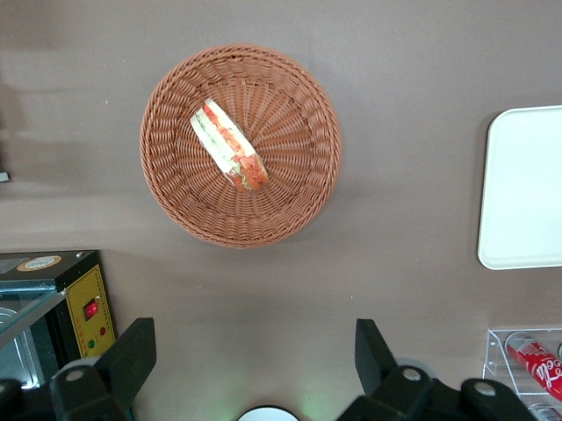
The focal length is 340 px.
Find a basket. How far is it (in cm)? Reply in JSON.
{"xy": [293, 172], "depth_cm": 54.4}
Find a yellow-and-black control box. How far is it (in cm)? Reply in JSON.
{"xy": [83, 303], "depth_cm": 54.2}
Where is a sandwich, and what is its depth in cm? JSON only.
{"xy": [228, 146], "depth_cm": 44.8}
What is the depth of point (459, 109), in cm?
51.9
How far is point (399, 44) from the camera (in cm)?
49.7
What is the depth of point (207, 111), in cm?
49.5
